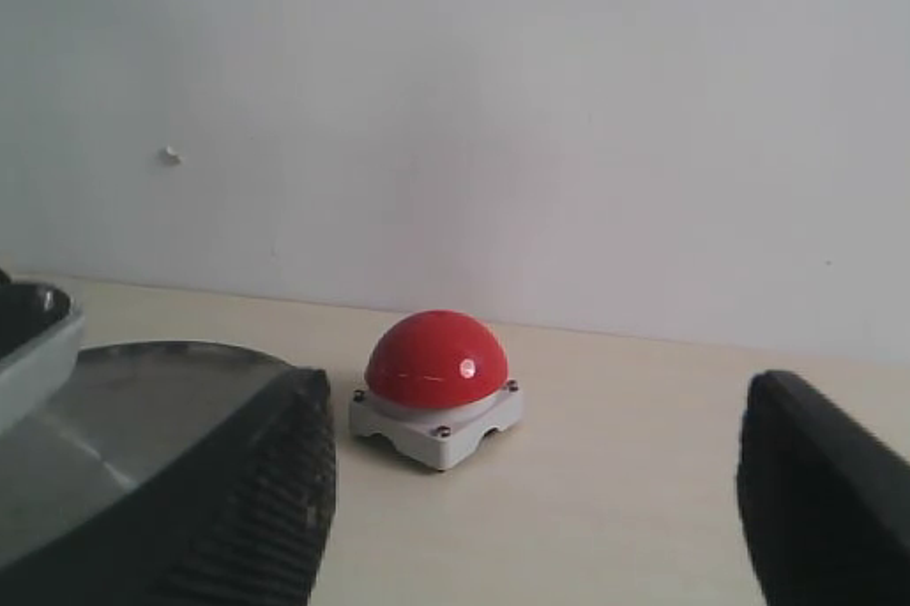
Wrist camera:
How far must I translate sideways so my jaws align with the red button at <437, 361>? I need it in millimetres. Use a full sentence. To line the gripper up with the red button at <437, 361>, it needs to move 56 millimetres left.
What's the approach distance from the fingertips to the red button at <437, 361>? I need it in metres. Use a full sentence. Looking down the gripper's axis, the fingertips are behind the red button at <437, 361> by 0.357 metres.
